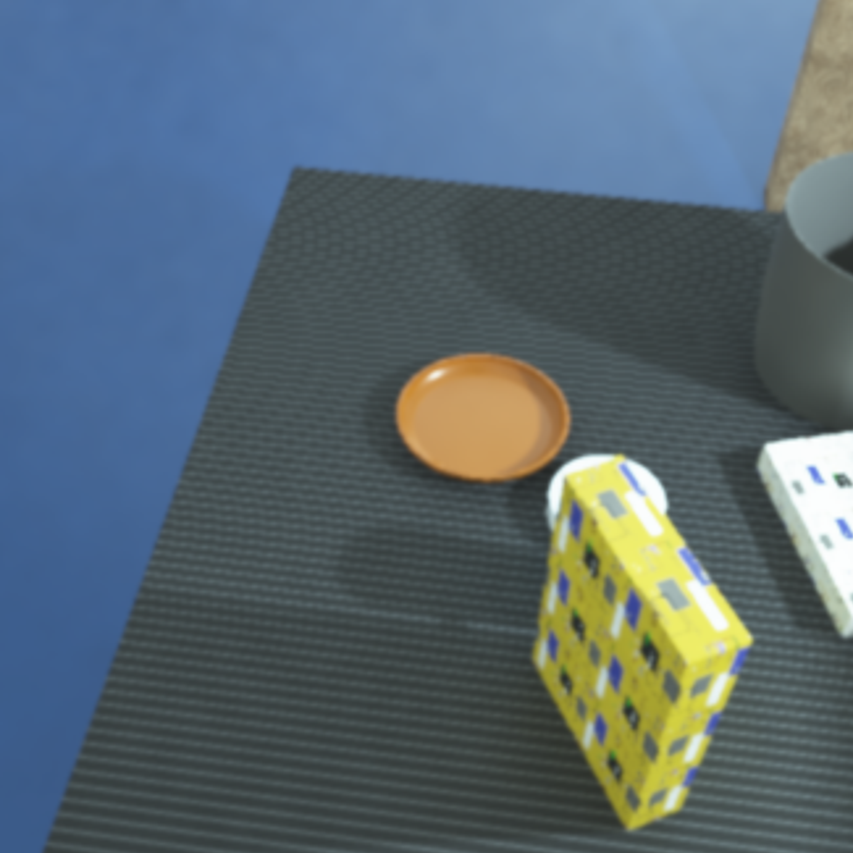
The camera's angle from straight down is 43°.
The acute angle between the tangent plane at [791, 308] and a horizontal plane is 87°.
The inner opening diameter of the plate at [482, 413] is 16 centimeters.
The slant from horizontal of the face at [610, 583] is 90°.
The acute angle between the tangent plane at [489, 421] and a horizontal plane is 0°.
